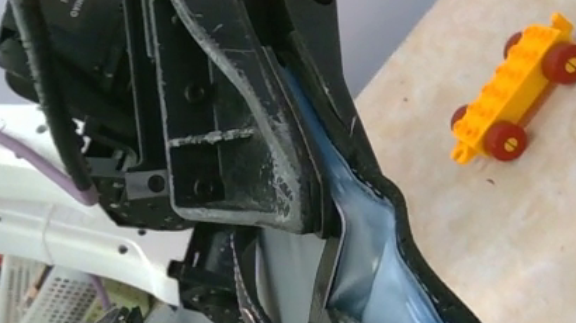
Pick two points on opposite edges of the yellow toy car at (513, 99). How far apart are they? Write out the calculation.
True size ≈ 12.0 cm
Edge pixels: (463, 163), (573, 24)
Size in pixels = sqrt((573 - 463)^2 + (163 - 24)^2) = 177 px
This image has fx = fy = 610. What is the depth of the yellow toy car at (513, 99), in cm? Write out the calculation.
Depth = focal length * true size / size in pixels = 610 * 12.0 / 177 = 41.4 cm
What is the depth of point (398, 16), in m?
0.685
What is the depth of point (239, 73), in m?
0.152
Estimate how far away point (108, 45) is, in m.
0.264
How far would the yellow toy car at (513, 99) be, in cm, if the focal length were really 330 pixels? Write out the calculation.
Depth = focal length * true size / size in pixels = 330 * 12.0 / 177 = 22.4 cm
